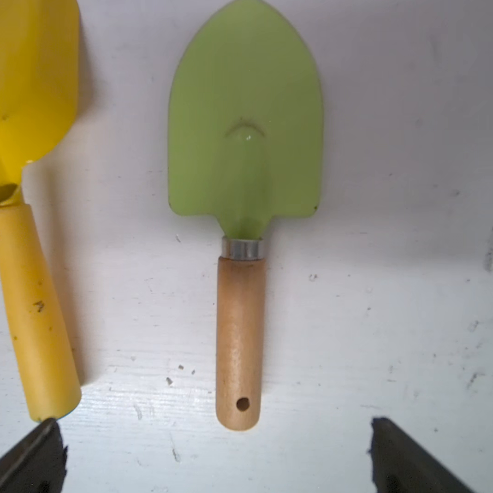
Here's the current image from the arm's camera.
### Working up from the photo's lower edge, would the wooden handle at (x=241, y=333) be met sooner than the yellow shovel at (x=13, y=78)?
Yes.

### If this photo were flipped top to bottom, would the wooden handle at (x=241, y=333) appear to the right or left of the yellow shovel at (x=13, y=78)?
Right.

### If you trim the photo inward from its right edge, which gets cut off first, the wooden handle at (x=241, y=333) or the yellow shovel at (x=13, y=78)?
The wooden handle.

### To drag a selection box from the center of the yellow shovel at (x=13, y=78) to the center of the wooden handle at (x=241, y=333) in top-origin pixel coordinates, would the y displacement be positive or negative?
Positive.

